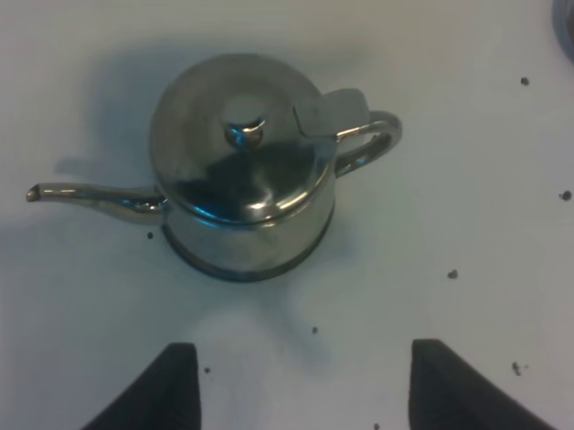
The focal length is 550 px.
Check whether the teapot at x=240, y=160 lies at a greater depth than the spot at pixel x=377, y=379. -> No
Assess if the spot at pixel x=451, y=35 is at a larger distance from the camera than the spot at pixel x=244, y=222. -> Yes
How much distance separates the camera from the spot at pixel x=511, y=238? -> Looks like 0.311m.
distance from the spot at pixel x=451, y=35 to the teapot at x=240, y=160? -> Looks like 0.198m.
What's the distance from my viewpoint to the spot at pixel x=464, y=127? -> Roughly 0.328m from the viewpoint.
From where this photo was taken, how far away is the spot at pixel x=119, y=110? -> It's about 0.328m away.
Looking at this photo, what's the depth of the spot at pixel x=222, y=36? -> Roughly 0.342m.
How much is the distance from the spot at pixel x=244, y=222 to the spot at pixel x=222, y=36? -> 0.170m
